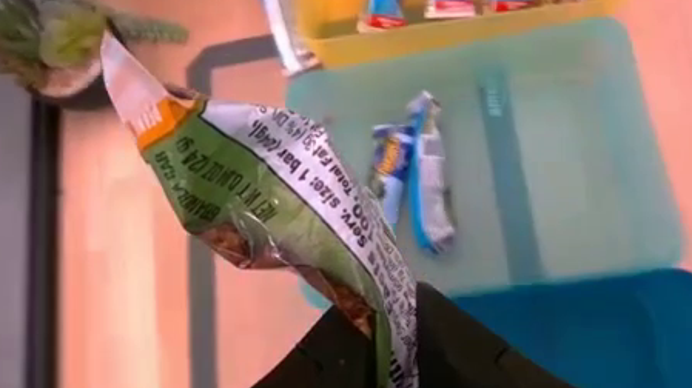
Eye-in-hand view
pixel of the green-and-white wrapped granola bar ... (265,194)
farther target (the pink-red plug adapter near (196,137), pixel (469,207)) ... can't see any pink-red plug adapter
